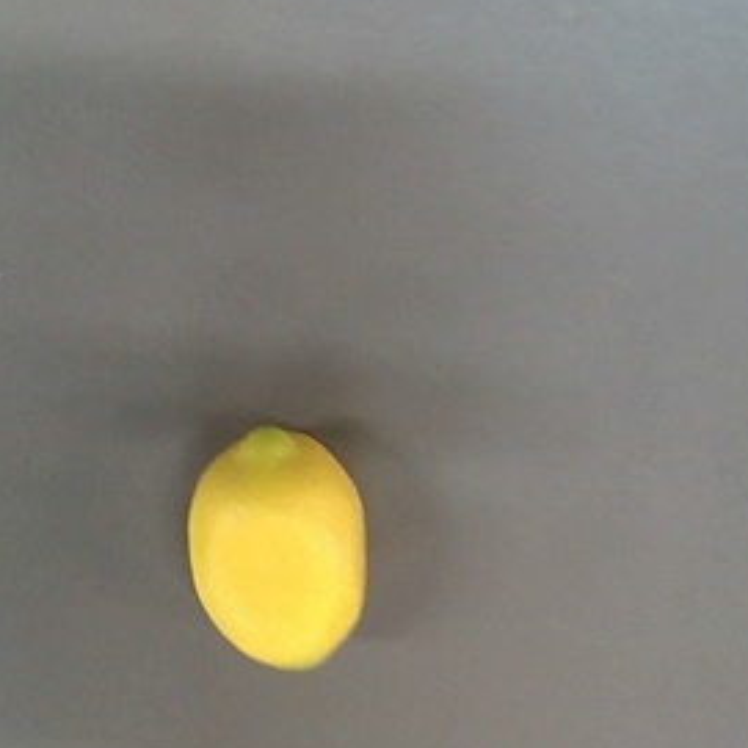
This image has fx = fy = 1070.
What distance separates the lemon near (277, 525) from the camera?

Approximately 0.353 m.

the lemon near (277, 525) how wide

Best guess: 0.059 m.

